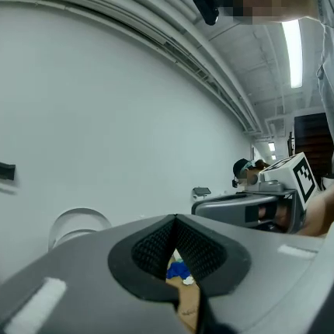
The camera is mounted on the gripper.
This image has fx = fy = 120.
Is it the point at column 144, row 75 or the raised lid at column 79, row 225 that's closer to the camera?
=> raised lid at column 79, row 225
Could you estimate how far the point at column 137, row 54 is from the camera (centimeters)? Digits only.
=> 85.6
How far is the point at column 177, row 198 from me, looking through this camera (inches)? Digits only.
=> 45.6
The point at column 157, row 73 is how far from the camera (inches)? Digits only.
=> 39.6
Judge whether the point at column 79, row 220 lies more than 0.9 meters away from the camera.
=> No.
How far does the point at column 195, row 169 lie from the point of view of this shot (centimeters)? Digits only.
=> 132.1
